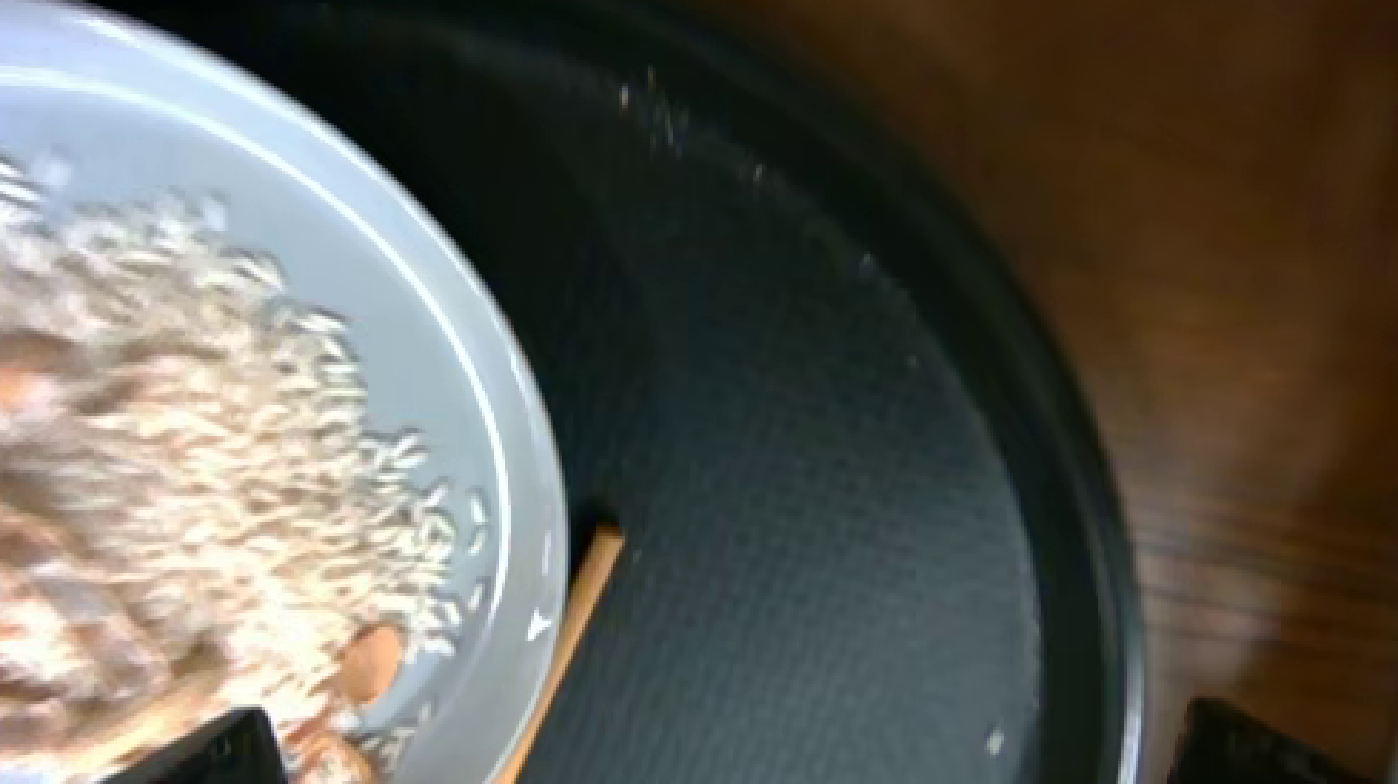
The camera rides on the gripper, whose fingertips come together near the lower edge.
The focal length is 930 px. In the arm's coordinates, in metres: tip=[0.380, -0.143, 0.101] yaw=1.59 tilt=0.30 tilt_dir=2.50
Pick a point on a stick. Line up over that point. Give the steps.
Stick: pixel (609, 540)
Spot straight below the gripper: (636, 470)
Gap right in the image ~ -0.006 m
Gap up in the image ~ -0.015 m
Image right, in the arm's axes = (cos(yaw), sin(yaw)) = (cos(1.59), sin(1.59)) = (-0.019, 1.000)
Image up, in the arm's axes = (-sin(yaw), cos(yaw)) = (-1.000, -0.019)
Move = gap right * image right + gap up * image up = -0.006 * (-0.019, 1.000) + (-0.015) * (-1.000, -0.019) = (0.015, -0.006) m
Goal = tip + move = (0.380, -0.143) + (0.015, -0.006) = (0.395, -0.149) m
Length of the move = sqrt(0.015**2 + (-0.006)**2) = 0.016 m
Already lined up (within 0.02 m)? 0.016 < 0.02, so yes
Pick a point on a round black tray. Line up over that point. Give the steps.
Round black tray: pixel (837, 751)
Spot straight below the gripper: (636, 470)
Gap right in the image ~ 0.049 m
Gap up in the image ~ -0.074 m
Image right, in the arm's axes = (cos(yaw), sin(yaw)) = (cos(1.59), sin(1.59)) = (-0.019, 1.000)
Image up, in the arm's axes = (-sin(yaw), cos(yaw)) = (-1.000, -0.019)
Move = gap right * image right + gap up * image up = 0.049 * (-0.019, 1.000) + (-0.074) * (-1.000, -0.019) = (0.073, 0.050) m
Goal = tip + move = (0.380, -0.143) + (0.073, 0.050) = (0.453, -0.093) m
Length of the move = sqrt(0.073**2 + 0.050**2) = 0.088 m
Already lined up (within 0.02 m)? 0.088 >= 0.02, so no
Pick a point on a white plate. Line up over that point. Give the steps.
White plate: pixel (27, 78)
Spot straight below the gripper: (636, 470)
Gap right in the image ~ -0.105 m
Gap up in the image ~ 0.076 m
Image right, in the arm's axes = (cos(yaw), sin(yaw)) = (cos(1.59), sin(1.59)) = (-0.019, 1.000)
Image up, in the arm's axes = (-sin(yaw), cos(yaw)) = (-1.000, -0.019)
Move = gap right * image right + gap up * image up = -0.105 * (-0.019, 1.000) + 0.076 * (-1.000, -0.019) = (-0.074, -0.106) m
Goal = tip + move = (0.380, -0.143) + (-0.074, -0.106) = (0.306, -0.249) m
Length of the move = sqrt((-0.074)**2 + (-0.106)**2) = 0.129 m
Already lined up (within 0.02 m)? 0.129 >= 0.02, so no
